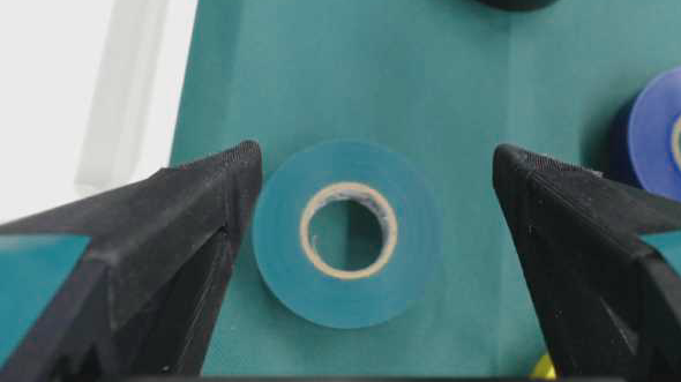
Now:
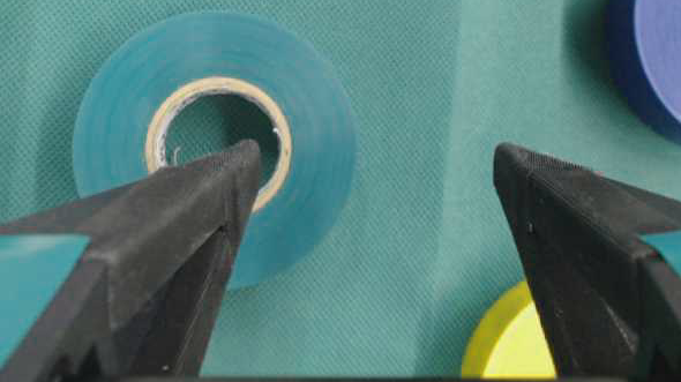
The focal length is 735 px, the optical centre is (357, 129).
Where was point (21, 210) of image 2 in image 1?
hidden
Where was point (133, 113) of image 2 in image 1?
[291, 206]
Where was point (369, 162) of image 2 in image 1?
[447, 247]
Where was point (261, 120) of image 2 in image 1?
[371, 217]
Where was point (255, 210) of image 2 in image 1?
[373, 272]
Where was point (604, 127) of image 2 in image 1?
hidden
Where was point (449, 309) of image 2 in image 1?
[511, 358]
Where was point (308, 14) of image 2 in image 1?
[402, 145]
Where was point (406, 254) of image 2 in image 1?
[477, 315]
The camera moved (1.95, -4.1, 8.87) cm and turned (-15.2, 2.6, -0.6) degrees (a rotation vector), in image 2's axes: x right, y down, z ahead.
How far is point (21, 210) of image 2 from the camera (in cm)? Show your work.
Same point in image 1: hidden, so can't triangulate
Depth by eye ≈ 19.6 cm
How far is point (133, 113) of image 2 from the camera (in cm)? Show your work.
Same point in image 1: (291, 206)
Lens distortion: small
Without the rotation = (291, 206) rotated by (15.2, -2.6, 0.6) degrees = (257, 9)
Shift in x = 257 - 133 = 124 px
Pixels from centre = 257 - 357 = -100 px
Depth = (focal length · move right - pixels from centre · move ahead) / shift = (735 · 1.95 - (-100) · 8.87) / 124 = (1433.25 - (-887)) / 124 = 2320.25 / 124 = 18.7 cm
